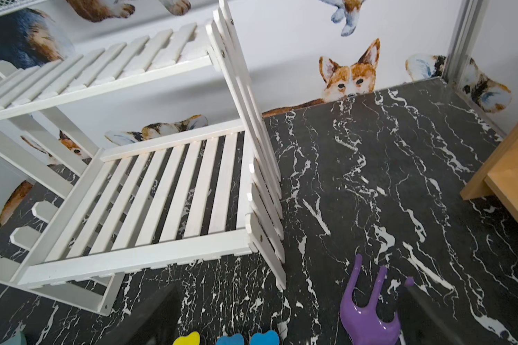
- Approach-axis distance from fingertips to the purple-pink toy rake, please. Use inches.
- 3.9 in
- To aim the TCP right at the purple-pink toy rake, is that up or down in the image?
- down
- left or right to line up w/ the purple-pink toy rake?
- right
